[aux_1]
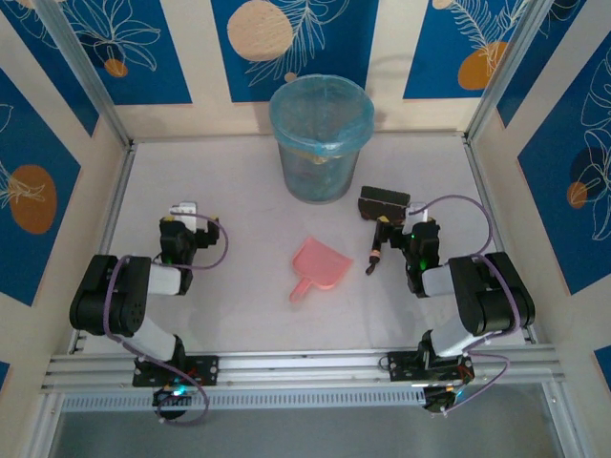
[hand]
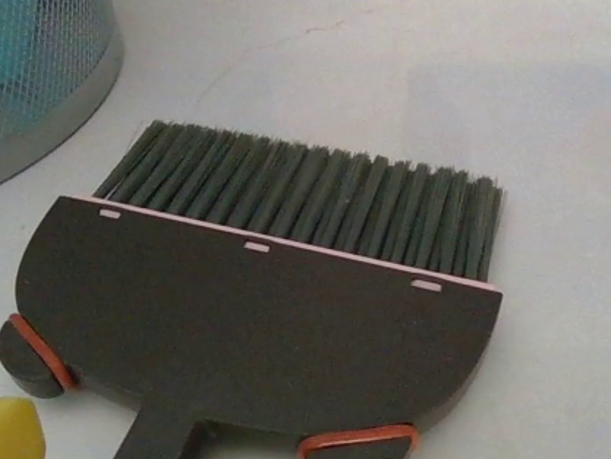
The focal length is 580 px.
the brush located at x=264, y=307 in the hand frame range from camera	170 millimetres
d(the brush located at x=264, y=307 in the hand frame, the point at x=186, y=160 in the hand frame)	82 millimetres
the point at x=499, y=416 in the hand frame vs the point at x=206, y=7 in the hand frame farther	the point at x=206, y=7 in the hand frame
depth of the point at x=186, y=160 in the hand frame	225 millimetres
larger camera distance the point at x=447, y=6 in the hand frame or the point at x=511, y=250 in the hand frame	the point at x=447, y=6 in the hand frame
